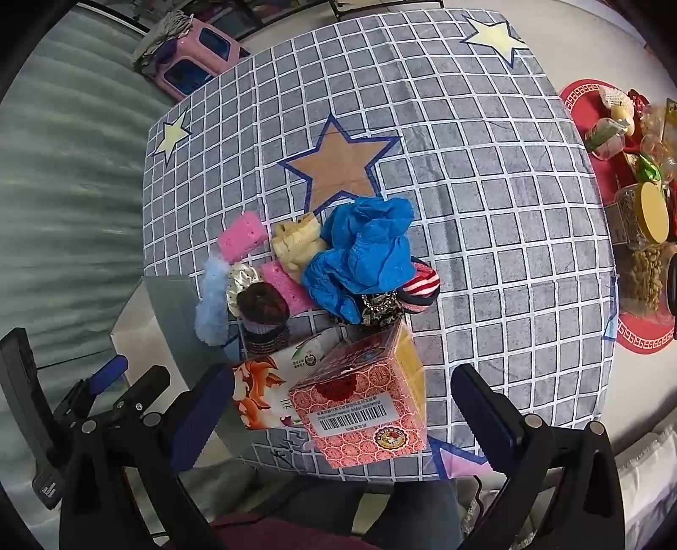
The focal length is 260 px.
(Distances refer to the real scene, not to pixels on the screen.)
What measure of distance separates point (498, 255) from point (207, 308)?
0.363m

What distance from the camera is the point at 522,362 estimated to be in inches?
9.76

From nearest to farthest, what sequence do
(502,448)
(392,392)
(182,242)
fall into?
(502,448) → (392,392) → (182,242)

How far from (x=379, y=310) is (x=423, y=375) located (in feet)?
0.300

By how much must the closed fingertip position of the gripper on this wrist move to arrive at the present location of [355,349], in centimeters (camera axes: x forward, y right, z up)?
(8.3, 1.1, -1.3)

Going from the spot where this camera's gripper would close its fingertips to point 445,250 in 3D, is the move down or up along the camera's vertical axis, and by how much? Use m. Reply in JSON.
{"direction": "up", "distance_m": 0.079}

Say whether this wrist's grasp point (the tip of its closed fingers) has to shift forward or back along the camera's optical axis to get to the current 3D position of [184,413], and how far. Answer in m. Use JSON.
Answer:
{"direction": "back", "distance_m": 0.060}

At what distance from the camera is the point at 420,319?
0.923ft

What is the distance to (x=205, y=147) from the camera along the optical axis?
1.158ft

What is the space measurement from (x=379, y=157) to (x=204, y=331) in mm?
320

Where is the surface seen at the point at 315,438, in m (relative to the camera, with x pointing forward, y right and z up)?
(0.166, -0.019, -0.108)

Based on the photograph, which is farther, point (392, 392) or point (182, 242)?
point (182, 242)

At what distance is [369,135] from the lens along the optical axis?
281 mm

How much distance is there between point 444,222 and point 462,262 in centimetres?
4.8

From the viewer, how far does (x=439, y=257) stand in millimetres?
271

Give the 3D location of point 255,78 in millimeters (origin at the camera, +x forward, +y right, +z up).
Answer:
(314, -144, 352)

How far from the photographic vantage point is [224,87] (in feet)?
1.085

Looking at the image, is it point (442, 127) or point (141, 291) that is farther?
point (141, 291)

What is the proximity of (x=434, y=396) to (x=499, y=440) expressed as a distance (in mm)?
239

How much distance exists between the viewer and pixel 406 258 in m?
0.224

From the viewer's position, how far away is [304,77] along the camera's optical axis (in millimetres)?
296

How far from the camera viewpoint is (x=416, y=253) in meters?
0.280

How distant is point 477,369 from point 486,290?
0.093 m

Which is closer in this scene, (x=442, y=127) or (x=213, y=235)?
(x=442, y=127)

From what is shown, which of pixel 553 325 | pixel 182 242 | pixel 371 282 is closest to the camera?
pixel 371 282

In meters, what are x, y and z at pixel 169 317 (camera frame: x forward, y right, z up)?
(0.298, -0.234, -0.038)

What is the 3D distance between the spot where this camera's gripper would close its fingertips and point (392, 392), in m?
0.044
